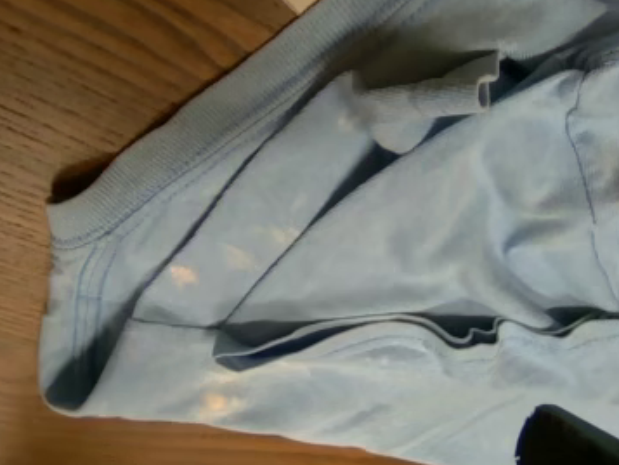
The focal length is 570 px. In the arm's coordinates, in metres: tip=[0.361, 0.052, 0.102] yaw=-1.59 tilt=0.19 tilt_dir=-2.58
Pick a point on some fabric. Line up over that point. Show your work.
Fabric: pixel (430, 238)
Going straight down, the gripper lands at: (221, 137)
Offset right in the image ≈ 0.077 m
Offset up in the image ≈ -0.043 m
Image right, in the arm's axes = (cos(yaw), sin(yaw)) = (cos(-1.59), sin(-1.59)) = (-0.019, -1.000)
Image up, in the arm's axes = (-sin(yaw), cos(yaw)) = (1.000, -0.019)
Move = offset right × image right + offset up × image up = 0.077 × (-0.019, -1.000) + (-0.043) × (1.000, -0.019) = (-0.044, -0.076) m
New position = tip + move = (0.361, 0.052) + (-0.044, -0.076) = (0.317, -0.024) m
Distance to move = √((-0.044)² + (-0.076)²) = 0.088 m
Lined up to begin with (within 0.02 m)? 0.088 ≥ 0.02, so no
